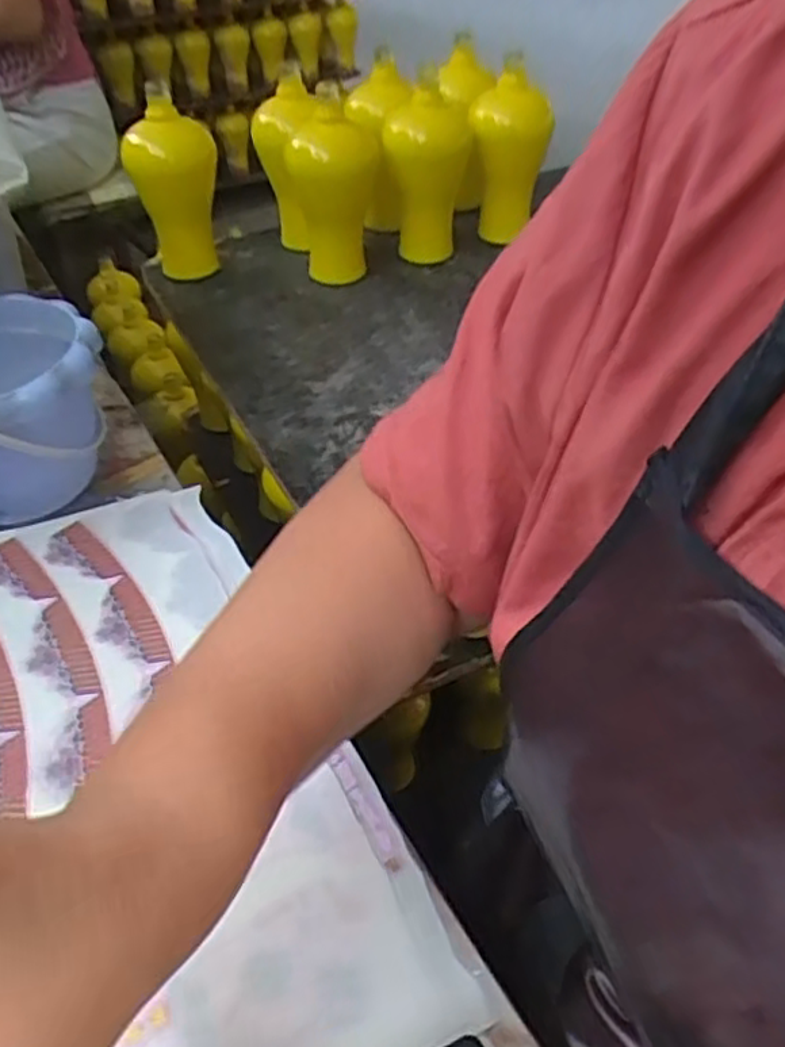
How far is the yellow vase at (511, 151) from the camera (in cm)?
103.5
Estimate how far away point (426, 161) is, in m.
0.992
